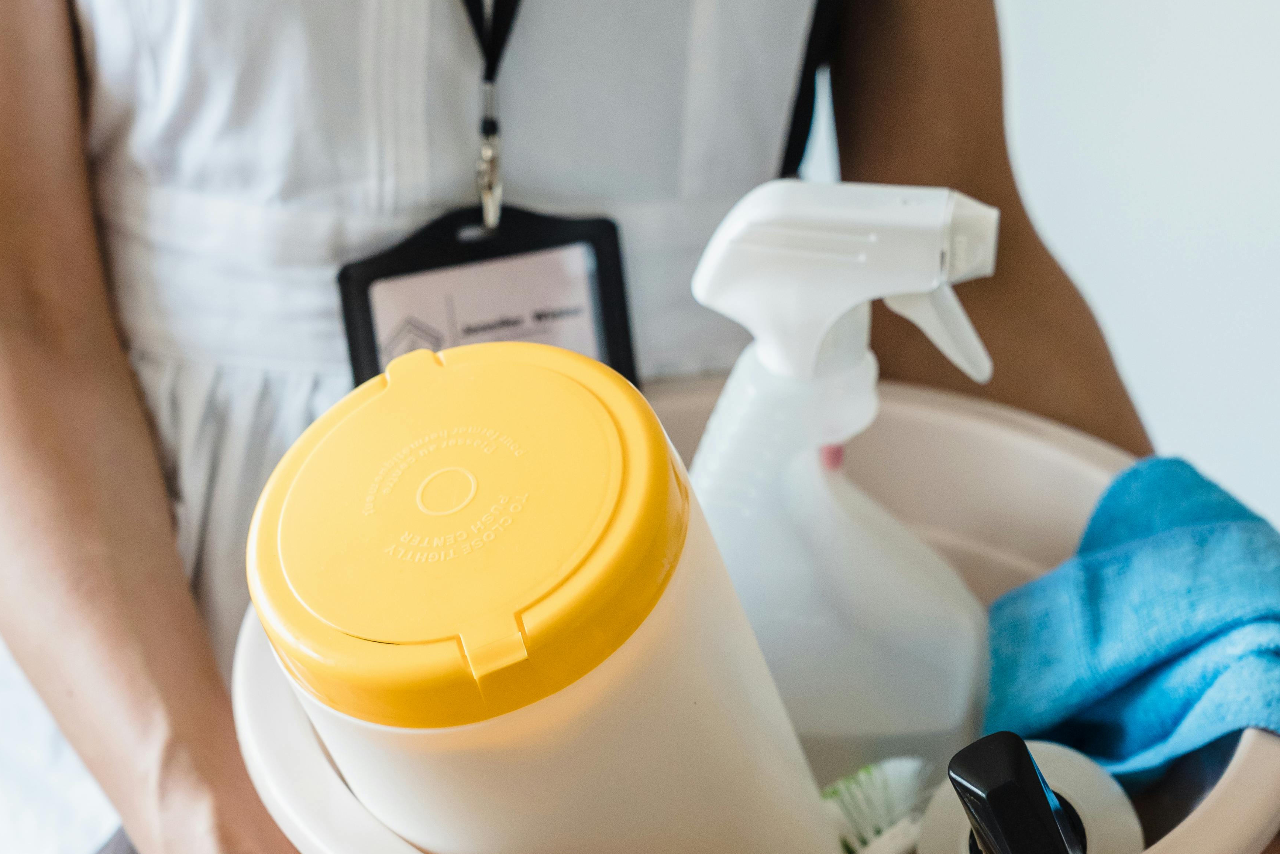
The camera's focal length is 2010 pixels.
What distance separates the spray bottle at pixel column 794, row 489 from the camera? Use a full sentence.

The spray bottle at pixel column 794, row 489 appears at a camera distance of 26.3 in.

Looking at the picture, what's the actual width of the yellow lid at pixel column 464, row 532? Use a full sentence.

For the yellow lid at pixel column 464, row 532, the width is 4.8 in.

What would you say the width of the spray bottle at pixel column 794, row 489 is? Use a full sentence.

The estimated width of the spray bottle at pixel column 794, row 489 is 4.1 in.

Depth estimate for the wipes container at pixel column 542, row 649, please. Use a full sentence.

From the lens, the wipes container at pixel column 542, row 649 is about 20.7 in away.

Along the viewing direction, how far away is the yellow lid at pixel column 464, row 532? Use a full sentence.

From the lens, the yellow lid at pixel column 464, row 532 is about 21.8 in away.

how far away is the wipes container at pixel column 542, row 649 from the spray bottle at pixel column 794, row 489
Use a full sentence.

The estimated distance from the wipes container at pixel column 542, row 649 to the spray bottle at pixel column 794, row 489 is 6.5 in.

